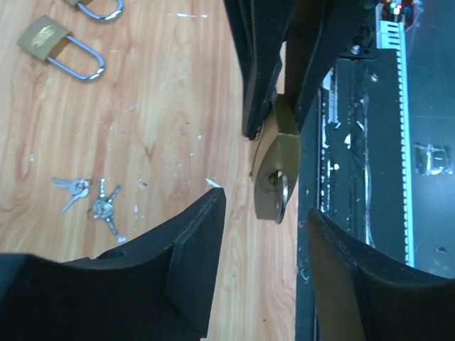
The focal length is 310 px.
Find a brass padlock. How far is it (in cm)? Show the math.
Pixel: (43, 40)
Opposite edges: (28, 27), (101, 74)
Apparent size = √((101 - 28)² + (74 - 27)²) = 87 px
True size ≈ 11.6 cm
Depth = focal length · true size / apparent size = 310 · 11.6 / 87 = 41.3 cm
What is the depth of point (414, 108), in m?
0.453
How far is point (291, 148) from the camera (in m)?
0.121
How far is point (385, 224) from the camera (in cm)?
41.6
